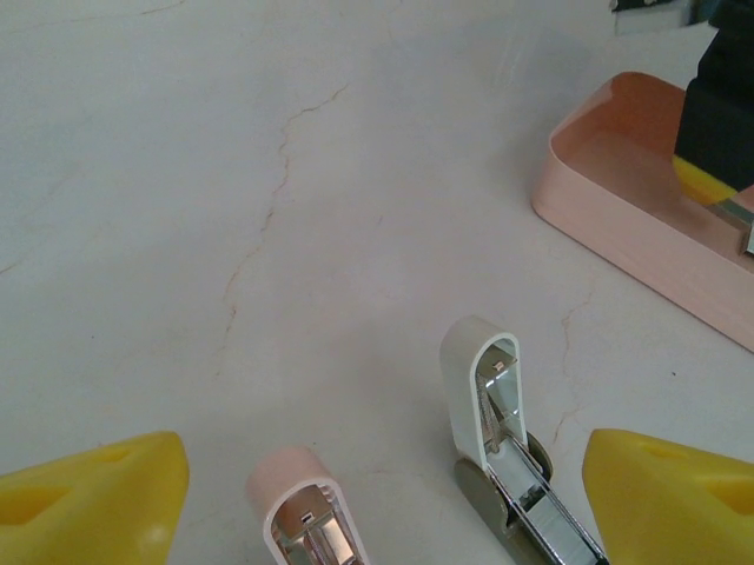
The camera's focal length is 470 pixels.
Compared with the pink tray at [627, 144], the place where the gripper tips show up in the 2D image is lower.
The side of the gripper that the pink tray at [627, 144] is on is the right.
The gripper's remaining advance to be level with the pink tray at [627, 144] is 0.266 meters.
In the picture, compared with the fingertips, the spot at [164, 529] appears lower.
